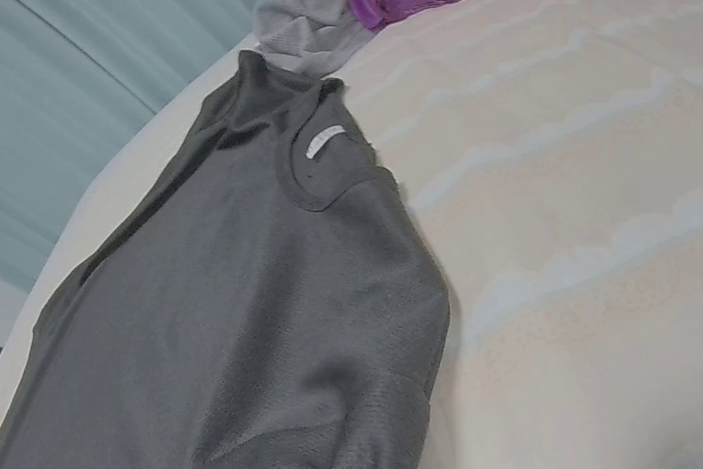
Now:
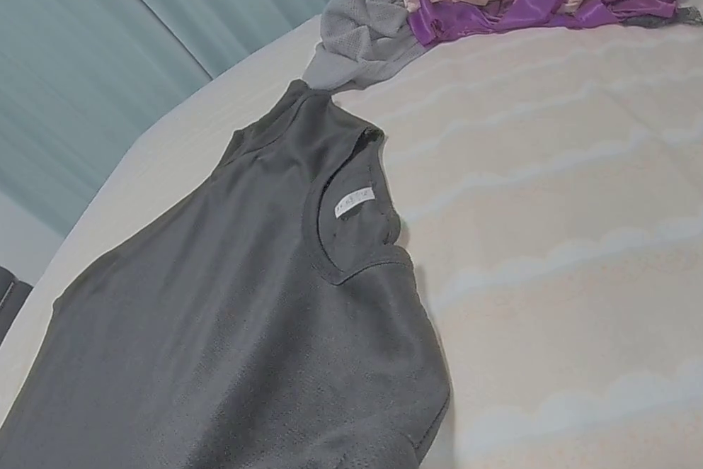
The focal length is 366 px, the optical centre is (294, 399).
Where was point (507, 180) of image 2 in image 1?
[522, 148]
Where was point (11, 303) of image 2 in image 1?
out of view
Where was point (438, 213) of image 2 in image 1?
[442, 202]
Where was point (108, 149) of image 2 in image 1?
[64, 200]
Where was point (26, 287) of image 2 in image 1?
out of view
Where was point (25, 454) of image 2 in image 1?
out of view
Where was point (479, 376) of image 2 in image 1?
[562, 434]
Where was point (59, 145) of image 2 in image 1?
[15, 203]
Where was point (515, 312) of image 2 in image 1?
[591, 328]
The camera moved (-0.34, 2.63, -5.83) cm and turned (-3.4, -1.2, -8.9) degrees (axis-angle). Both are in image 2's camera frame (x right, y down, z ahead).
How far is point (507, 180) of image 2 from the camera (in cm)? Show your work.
In image 1: (522, 148)
Lens distortion: too large to triangulate
Estimated depth ≈ 18.0 cm
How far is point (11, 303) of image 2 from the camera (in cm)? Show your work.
In image 1: out of view, so can't triangulate
Estimated depth ≈ 196.5 cm
